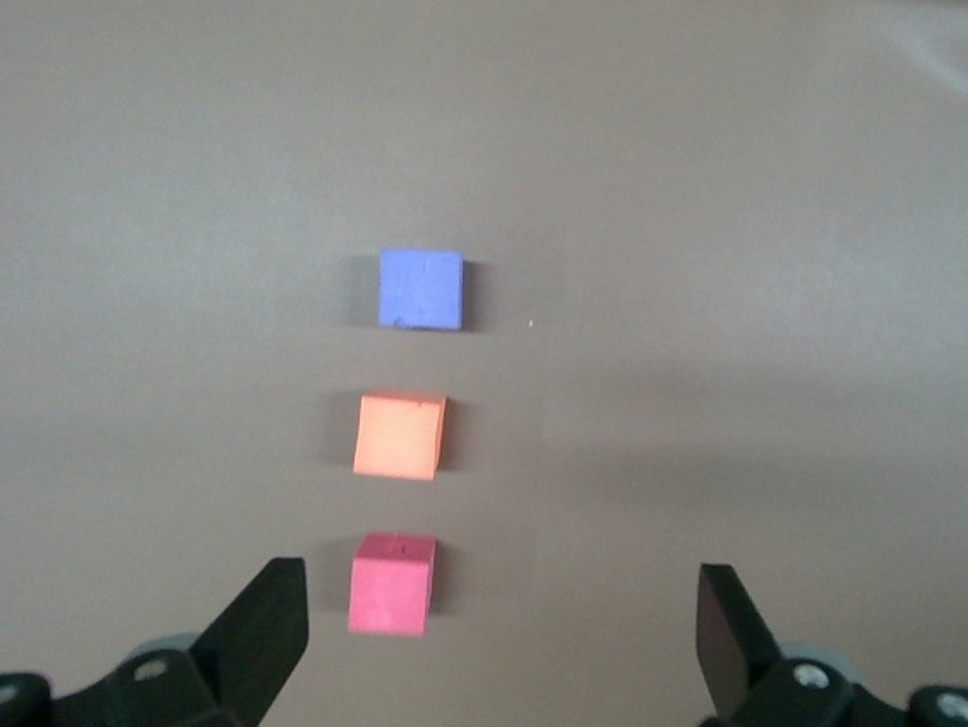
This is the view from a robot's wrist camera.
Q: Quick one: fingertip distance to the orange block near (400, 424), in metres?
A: ~0.365 metres
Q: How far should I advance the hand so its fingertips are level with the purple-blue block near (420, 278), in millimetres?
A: ~352 millimetres
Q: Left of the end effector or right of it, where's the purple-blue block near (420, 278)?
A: Left
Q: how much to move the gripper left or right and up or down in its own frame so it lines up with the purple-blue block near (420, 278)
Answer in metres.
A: 0.085 metres left, 0.086 metres up
